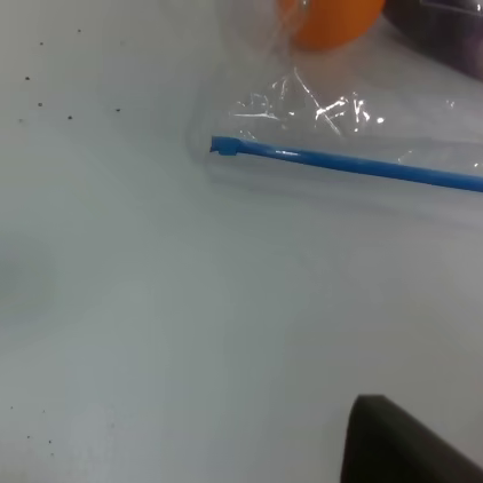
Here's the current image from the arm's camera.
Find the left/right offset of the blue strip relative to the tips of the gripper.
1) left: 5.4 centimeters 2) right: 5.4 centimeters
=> 2
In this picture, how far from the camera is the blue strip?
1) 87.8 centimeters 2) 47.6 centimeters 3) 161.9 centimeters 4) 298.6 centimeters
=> 2
